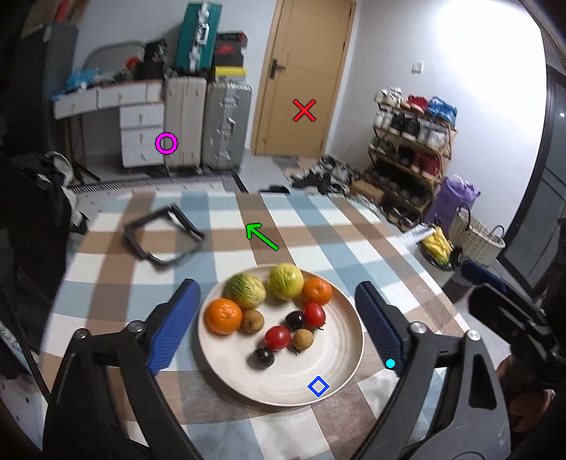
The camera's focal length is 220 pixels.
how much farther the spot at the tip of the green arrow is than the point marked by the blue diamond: 23.7 cm.
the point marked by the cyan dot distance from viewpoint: 6.6 cm.
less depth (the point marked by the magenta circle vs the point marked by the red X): The point marked by the magenta circle.
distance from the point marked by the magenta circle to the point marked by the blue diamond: 169.5 cm.
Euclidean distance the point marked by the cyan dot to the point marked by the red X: 251.2 cm.
